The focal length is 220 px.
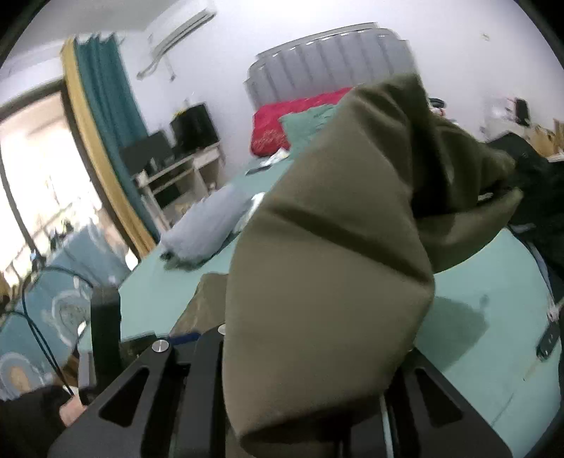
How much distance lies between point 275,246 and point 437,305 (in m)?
0.32

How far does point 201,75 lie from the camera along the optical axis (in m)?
1.65

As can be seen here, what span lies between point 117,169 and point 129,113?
2.291 feet

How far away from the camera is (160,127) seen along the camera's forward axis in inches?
75.12

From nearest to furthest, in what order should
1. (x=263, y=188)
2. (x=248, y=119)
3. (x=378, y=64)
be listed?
(x=263, y=188) → (x=378, y=64) → (x=248, y=119)

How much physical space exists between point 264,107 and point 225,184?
89.3 cm

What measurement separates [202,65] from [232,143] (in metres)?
0.94

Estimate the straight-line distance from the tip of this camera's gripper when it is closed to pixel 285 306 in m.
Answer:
0.07

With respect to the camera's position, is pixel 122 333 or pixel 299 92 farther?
pixel 299 92

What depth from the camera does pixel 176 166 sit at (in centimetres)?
174.7

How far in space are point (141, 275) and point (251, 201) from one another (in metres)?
0.50

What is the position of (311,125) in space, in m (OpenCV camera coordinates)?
(0.185, -0.647, 1.172)

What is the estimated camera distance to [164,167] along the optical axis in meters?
1.62

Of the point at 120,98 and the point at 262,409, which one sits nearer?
the point at 262,409

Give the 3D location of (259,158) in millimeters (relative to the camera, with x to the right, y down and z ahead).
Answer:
(-152, -576, 1573)

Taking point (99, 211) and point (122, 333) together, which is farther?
point (99, 211)

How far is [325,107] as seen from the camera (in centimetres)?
114.2

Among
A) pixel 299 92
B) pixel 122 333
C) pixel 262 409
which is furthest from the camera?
pixel 299 92

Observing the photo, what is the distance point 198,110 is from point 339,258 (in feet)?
7.00

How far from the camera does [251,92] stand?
1648 millimetres

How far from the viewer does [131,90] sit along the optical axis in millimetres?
1376

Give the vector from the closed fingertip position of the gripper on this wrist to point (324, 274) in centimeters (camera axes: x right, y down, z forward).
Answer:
(1.1, -2.5, -7.0)

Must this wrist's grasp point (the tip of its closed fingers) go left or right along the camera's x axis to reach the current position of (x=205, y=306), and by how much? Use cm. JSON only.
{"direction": "left", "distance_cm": 13.6}

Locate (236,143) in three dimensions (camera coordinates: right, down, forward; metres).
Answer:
(-0.436, -0.913, 2.028)

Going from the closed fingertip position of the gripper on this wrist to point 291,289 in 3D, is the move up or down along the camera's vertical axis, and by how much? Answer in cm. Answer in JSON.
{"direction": "up", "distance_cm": 2.1}

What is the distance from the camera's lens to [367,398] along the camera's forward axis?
42 mm

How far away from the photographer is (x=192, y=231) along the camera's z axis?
0.59m
